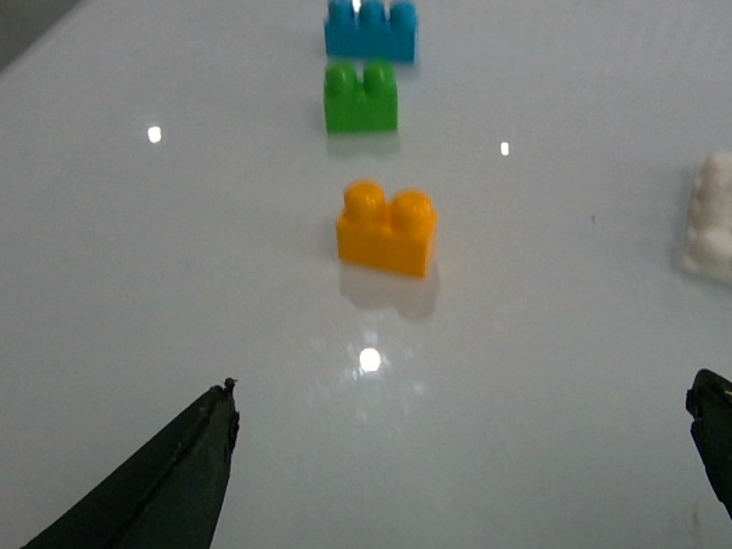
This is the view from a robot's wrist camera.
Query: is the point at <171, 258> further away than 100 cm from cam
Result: No.
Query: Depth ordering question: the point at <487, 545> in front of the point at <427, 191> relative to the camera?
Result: Yes.
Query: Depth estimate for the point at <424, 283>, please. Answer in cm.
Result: 38.9 cm.
